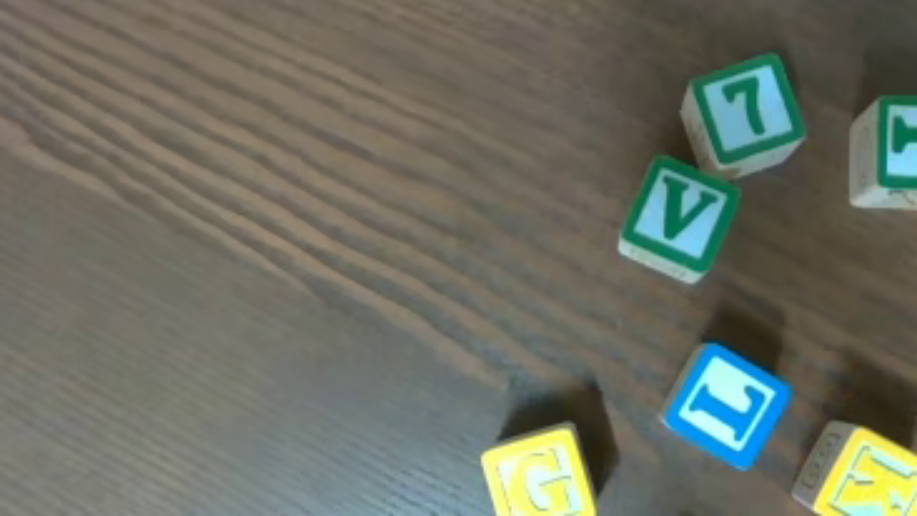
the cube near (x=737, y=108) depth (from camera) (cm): 25.8
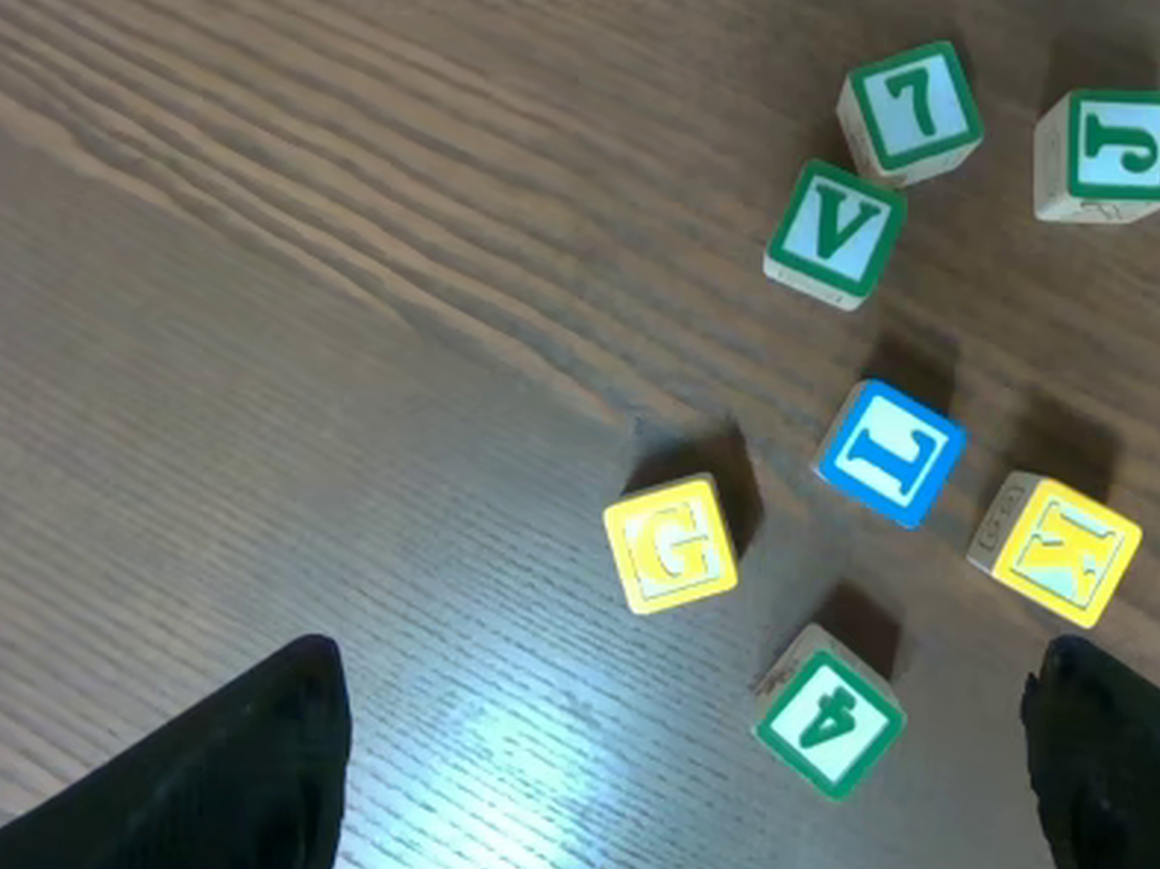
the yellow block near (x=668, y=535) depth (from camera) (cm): 25.5
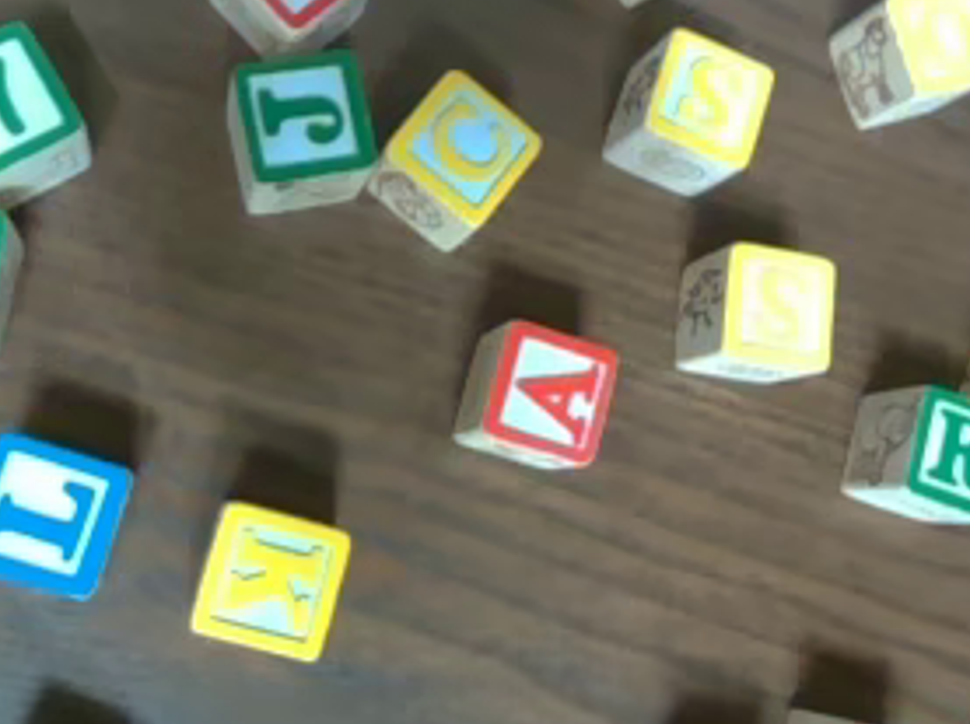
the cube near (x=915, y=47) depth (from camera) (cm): 30.9
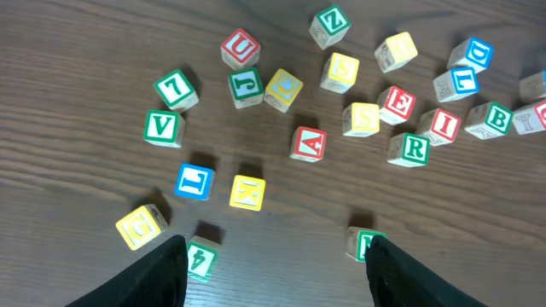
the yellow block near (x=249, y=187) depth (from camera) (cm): 26.7
